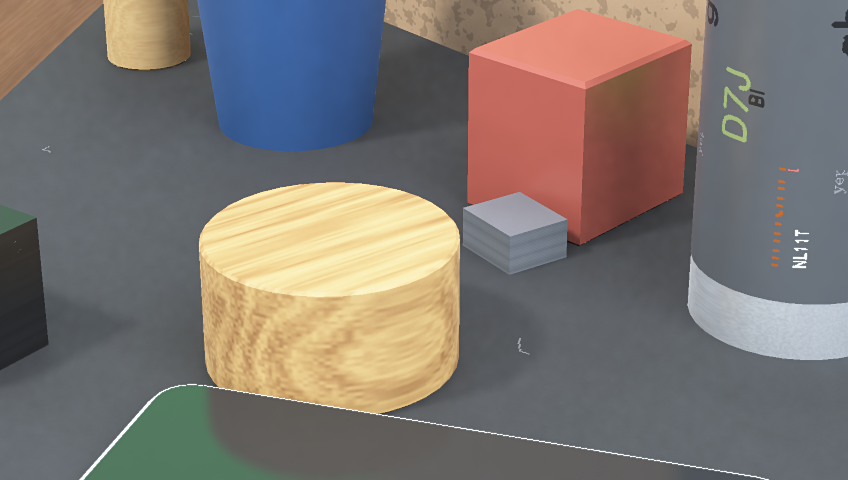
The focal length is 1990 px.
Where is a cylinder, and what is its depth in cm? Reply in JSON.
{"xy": [332, 296], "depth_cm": 43.7}
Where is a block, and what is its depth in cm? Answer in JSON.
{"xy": [580, 119], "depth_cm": 51.6}
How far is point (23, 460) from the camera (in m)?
0.44
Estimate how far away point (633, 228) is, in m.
0.54
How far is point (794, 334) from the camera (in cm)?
47.4
